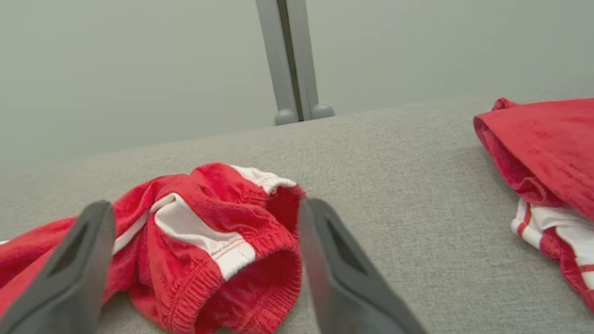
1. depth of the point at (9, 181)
The depth of the point at (9, 181) is 51.9cm.
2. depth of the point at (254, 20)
The depth of the point at (254, 20) is 83.8cm.
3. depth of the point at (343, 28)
The depth of the point at (343, 28) is 83.5cm.
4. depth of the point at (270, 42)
The depth of the point at (270, 42) is 85.9cm.
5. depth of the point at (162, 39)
The depth of the point at (162, 39) is 84.9cm.
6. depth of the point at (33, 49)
The depth of the point at (33, 49) is 85.0cm.
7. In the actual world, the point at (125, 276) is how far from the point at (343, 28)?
The real-world distance between the point at (125, 276) and the point at (343, 28) is approximately 65.8cm.
